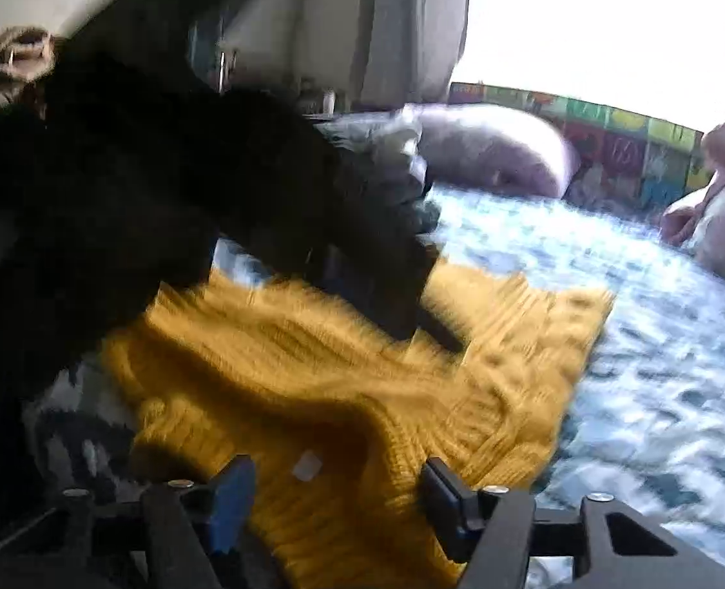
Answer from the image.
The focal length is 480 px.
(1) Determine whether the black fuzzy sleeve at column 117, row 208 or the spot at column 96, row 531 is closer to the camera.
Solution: spot at column 96, row 531
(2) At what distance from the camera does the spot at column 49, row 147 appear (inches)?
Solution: 4.0
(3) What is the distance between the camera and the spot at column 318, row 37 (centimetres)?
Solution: 223.8
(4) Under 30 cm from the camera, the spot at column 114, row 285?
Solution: Yes
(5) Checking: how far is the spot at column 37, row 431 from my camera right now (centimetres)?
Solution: 22.2
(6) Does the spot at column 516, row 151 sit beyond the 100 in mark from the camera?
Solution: No
